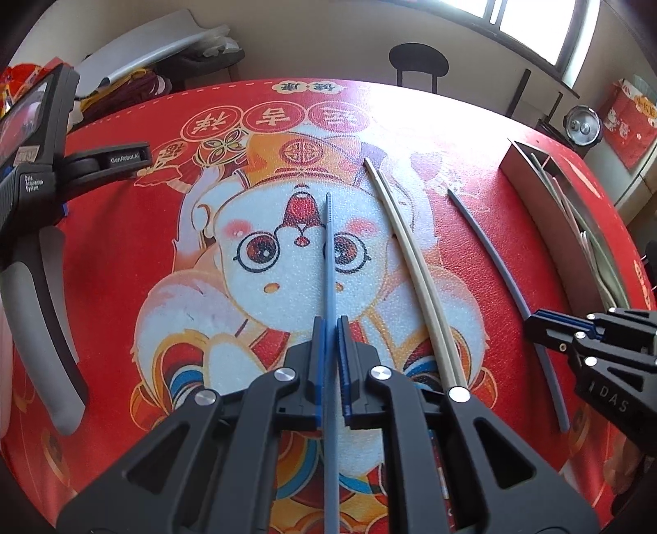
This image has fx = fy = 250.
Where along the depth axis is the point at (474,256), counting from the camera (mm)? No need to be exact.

Around 166 mm.

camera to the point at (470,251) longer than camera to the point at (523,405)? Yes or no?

yes

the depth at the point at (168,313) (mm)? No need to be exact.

It's about 127 mm away.

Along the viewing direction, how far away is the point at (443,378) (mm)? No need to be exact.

Somewhere near 119 mm.

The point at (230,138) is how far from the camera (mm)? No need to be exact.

217 mm or so.

